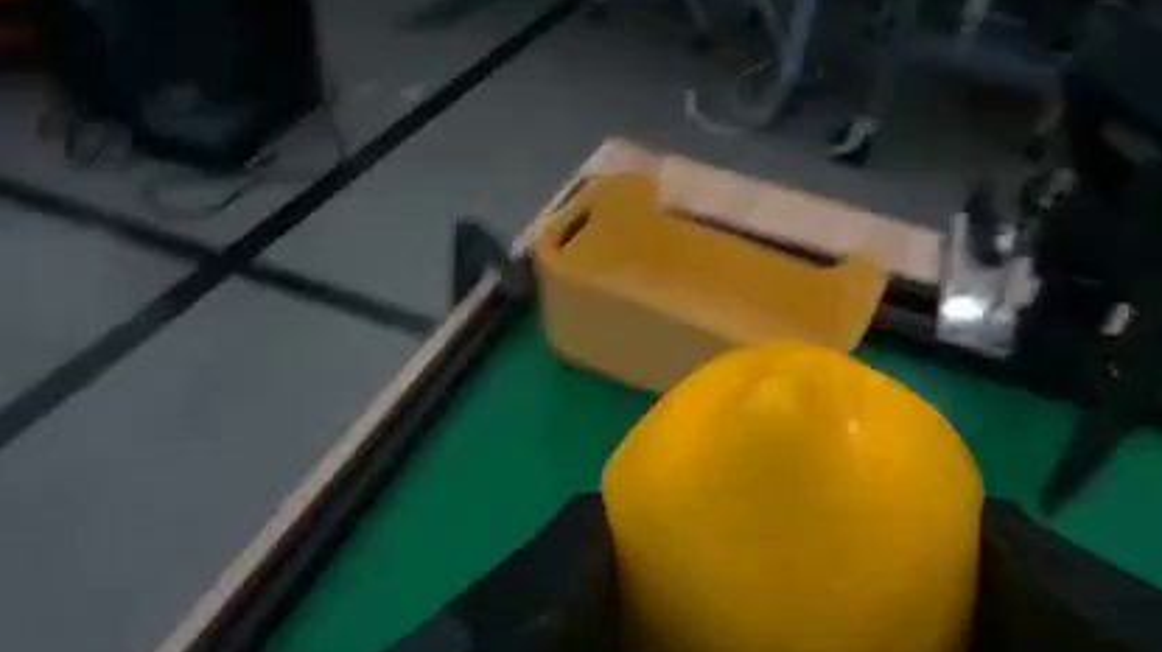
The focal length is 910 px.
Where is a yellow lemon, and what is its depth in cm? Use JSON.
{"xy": [791, 479], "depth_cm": 8.7}
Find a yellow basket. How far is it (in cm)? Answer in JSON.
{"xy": [653, 300], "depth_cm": 52.7}
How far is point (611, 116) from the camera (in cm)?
265.0
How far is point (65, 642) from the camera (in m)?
1.260
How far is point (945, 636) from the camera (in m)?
0.092
